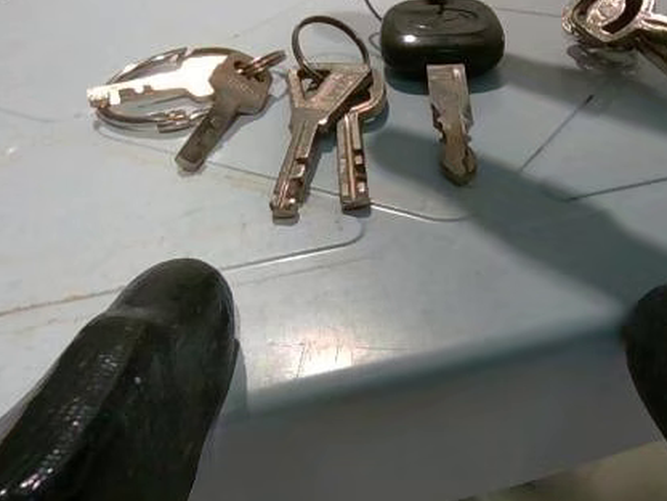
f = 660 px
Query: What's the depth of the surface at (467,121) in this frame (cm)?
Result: 15.0
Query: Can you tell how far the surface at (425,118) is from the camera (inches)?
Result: 6.3
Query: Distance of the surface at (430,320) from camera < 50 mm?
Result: no
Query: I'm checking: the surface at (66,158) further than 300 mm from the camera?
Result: no
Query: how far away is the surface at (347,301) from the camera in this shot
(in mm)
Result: 115
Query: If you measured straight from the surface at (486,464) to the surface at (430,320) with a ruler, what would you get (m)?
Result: 0.028
